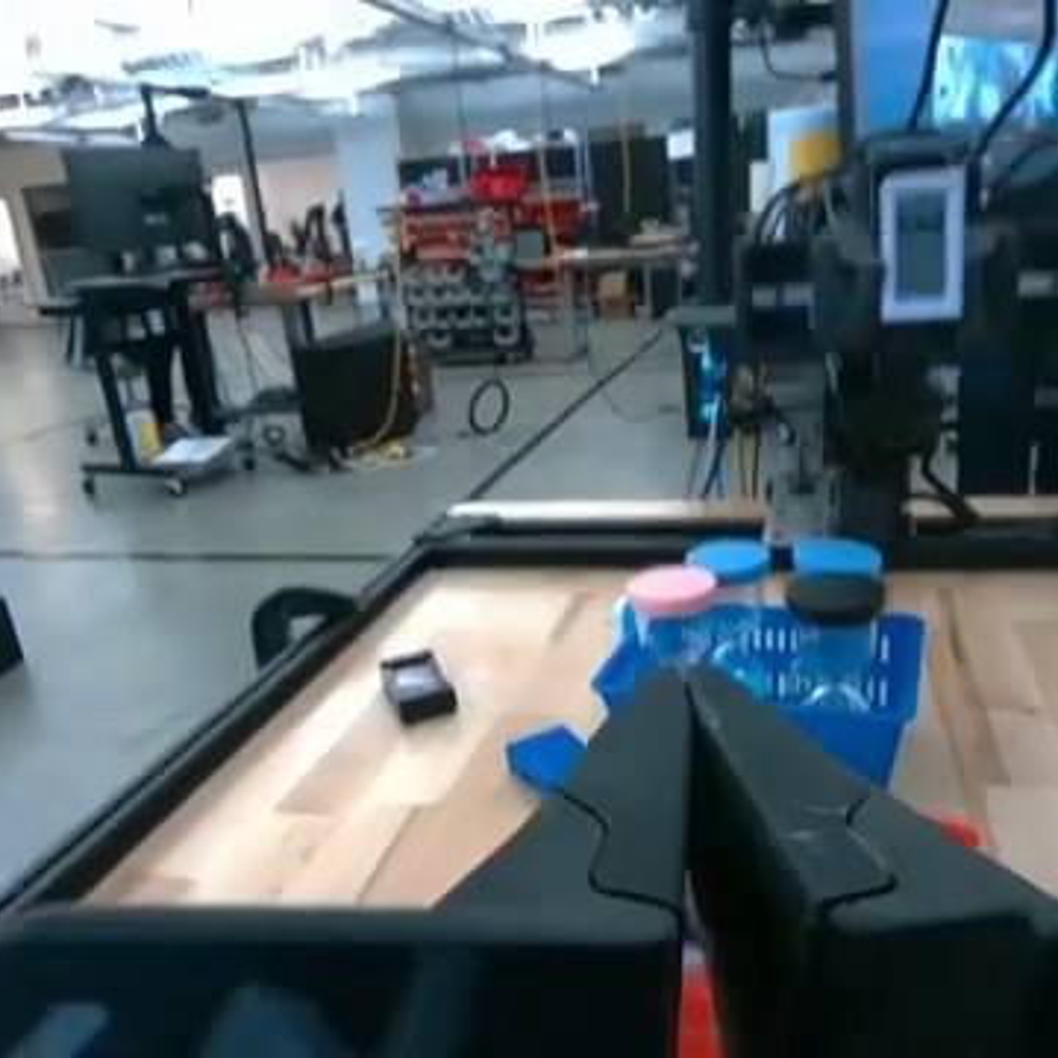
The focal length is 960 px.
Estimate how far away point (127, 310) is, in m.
4.092
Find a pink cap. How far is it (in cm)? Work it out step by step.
Location: (668, 592)
Endpoints: (627, 590), (715, 590)
Apparent size = 715 - 627 = 88 px
Physical size ≈ 4.3 cm
Distance = focal length × physical size / apparent size = 960 × 4.3 / 88 = 46.9 cm
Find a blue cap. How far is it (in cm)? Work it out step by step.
Location: (736, 559)
Endpoints: (689, 564), (768, 564)
Apparent size = 768 - 689 = 79 px
Physical size ≈ 4.0 cm
Distance = focal length × physical size / apparent size = 960 × 4.0 / 79 = 48.6 cm
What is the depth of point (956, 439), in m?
1.016
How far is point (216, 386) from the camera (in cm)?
471.4
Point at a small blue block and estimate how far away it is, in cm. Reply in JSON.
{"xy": [533, 747], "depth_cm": 50.0}
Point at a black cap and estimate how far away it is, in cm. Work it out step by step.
Location: (839, 601)
Endpoints: (786, 601), (883, 601)
Apparent size = 883 - 786 = 97 px
Physical size ≈ 4.3 cm
Distance = focal length × physical size / apparent size = 960 × 4.3 / 97 = 42.6 cm
